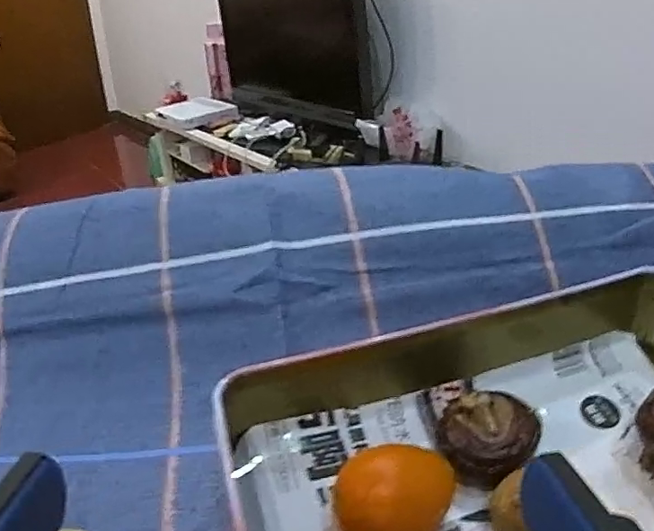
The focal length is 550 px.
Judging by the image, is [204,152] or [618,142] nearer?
[618,142]

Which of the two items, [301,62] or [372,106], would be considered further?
[301,62]

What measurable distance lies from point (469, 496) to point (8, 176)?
326.7cm

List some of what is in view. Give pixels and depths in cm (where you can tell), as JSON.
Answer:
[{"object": "tin box", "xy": [231, 407]}, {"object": "blue checked cloth", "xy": [128, 317], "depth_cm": 23.8}]

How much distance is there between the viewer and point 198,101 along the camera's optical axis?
7.089ft

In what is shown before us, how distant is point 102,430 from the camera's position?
0.210m

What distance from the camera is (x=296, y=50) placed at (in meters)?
1.639

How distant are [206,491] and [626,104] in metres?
1.135

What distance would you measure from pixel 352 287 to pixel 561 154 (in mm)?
1112

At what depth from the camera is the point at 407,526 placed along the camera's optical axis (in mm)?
149

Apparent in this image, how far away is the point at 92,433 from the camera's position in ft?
0.685

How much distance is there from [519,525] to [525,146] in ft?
4.068

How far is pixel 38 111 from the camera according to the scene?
12.221 feet

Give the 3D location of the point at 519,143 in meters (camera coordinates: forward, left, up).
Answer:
(1.267, -0.472, 0.301)

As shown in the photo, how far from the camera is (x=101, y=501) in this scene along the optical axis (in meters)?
0.181

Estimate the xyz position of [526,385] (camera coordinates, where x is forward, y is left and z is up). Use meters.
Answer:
(0.216, -0.084, -0.049)

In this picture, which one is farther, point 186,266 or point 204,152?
point 204,152

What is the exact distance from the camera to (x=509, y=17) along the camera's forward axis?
1.154m
